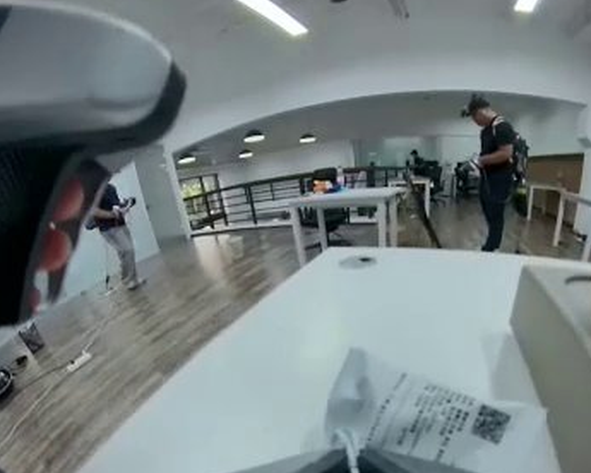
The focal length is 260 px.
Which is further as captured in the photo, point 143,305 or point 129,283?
point 129,283

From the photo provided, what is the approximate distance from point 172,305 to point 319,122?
4.571m

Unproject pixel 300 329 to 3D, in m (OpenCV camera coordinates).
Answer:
(0.003, 0.094, 0.255)

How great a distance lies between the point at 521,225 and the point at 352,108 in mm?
3888

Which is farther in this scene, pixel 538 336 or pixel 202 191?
pixel 202 191

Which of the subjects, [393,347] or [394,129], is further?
[394,129]

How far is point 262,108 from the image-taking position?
15.786 feet

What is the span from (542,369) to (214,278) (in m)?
3.139

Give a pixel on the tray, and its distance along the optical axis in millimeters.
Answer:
(579, 377), 64 millimeters

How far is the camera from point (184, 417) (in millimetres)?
165

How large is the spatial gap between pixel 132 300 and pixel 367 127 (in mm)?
5056

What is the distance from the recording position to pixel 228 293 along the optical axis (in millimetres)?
2482

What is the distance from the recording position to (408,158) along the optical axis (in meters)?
5.368

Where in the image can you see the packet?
[432,424]

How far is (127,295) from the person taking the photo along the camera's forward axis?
317.0 cm

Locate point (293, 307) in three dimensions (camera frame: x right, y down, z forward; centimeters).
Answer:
(-0.4, 8.4, 30.9)

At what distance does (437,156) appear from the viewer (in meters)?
5.224

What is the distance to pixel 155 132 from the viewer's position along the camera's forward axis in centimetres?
580.6

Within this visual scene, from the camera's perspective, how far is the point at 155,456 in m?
0.132
